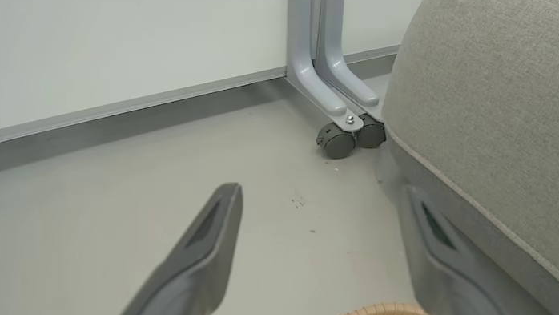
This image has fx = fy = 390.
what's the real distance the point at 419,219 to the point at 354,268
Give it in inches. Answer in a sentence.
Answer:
The point at 354,268 lies at a distance from the point at 419,219 of about 17.5 inches.
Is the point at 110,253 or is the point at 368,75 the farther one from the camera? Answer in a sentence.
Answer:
Of the point at 110,253 and the point at 368,75, the one farther from the camera is the point at 368,75.
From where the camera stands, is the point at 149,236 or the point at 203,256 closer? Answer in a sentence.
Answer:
Depth-wise, of the point at 149,236 and the point at 203,256, the nearer is the point at 203,256.
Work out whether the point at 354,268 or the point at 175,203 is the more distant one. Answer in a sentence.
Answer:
Between the point at 354,268 and the point at 175,203, the one lying at greater depth is the point at 175,203.
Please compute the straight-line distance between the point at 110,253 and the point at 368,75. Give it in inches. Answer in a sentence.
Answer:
The point at 110,253 and the point at 368,75 sit about 24.7 inches from each other.
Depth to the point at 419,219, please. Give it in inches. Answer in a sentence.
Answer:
The camera sees the point at 419,219 at a depth of 4.0 inches.
